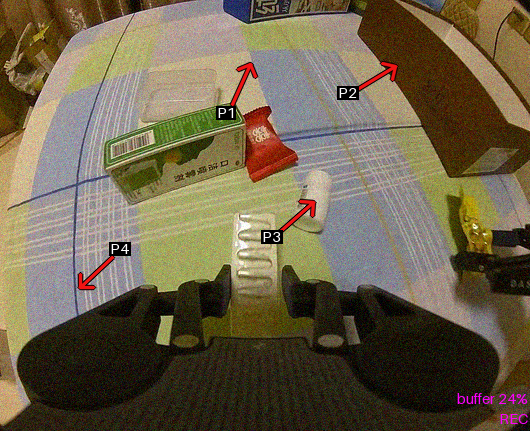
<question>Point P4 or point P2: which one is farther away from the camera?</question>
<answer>point P2</answer>
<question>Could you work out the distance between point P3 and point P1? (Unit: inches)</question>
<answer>approximately 8.8 inches</answer>
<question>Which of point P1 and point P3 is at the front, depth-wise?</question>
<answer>point P3</answer>
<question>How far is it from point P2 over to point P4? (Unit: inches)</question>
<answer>approximately 19.5 inches</answer>
